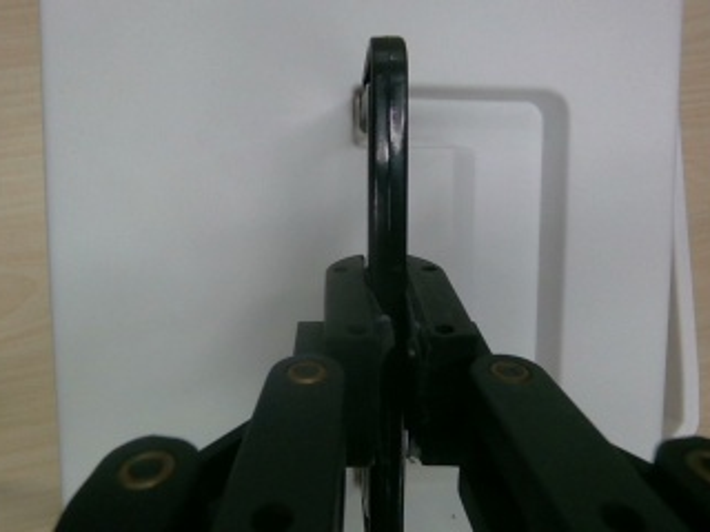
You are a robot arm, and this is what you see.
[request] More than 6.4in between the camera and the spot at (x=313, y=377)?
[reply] No
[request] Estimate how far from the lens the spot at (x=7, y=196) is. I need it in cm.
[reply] The spot at (x=7, y=196) sits about 28.1cm away.
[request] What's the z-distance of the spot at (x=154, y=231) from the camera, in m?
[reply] Roughly 0.155m.
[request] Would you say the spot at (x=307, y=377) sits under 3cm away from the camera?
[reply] No
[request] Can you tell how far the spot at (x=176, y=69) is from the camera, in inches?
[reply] Somewhere near 5.7in.
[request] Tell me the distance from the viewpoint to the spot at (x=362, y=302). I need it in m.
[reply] That's 0.090m.
